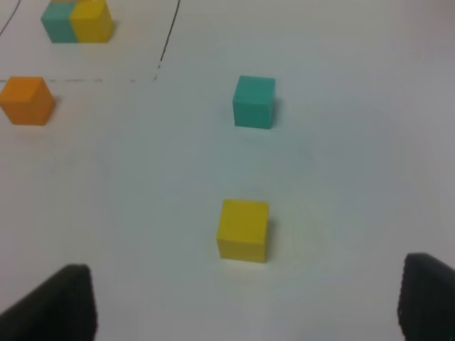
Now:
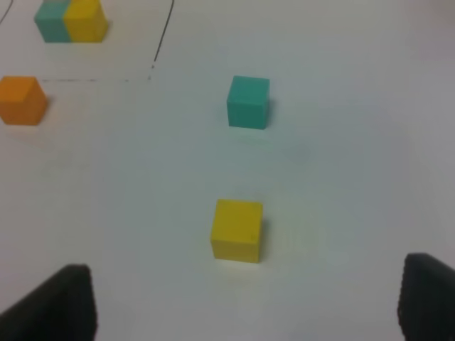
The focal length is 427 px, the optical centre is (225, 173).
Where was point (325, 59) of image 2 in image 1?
[332, 59]
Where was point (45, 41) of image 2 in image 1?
[52, 41]
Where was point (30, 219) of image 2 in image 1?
[37, 218]
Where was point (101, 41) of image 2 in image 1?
[107, 41]
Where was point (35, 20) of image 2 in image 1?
[42, 20]
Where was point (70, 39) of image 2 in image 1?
[77, 39]
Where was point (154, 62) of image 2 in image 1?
[160, 62]
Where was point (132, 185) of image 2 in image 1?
[138, 184]
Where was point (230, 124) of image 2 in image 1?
[236, 124]
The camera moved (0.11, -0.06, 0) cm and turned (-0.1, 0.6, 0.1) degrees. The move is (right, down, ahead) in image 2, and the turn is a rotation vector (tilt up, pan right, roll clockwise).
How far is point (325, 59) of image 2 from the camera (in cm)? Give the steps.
Same point in image 1: (332, 59)
Lens distortion: small
Without the rotation = (332, 59) rotated by (0.1, -0.6, -0.1) degrees = (327, 58)
Parallax in x = 327 - 325 = 2 px, too small to triangulate
Depth by eye ≈ 49.1 cm
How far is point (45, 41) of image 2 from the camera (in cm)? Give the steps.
Same point in image 1: (52, 41)
Lens distortion: small
Without the rotation = (52, 41) rotated by (0.1, -0.6, -0.1) degrees = (46, 40)
Parallax in x = 46 - 45 = 1 px, too small to triangulate
Depth by eye ≈ 53.6 cm
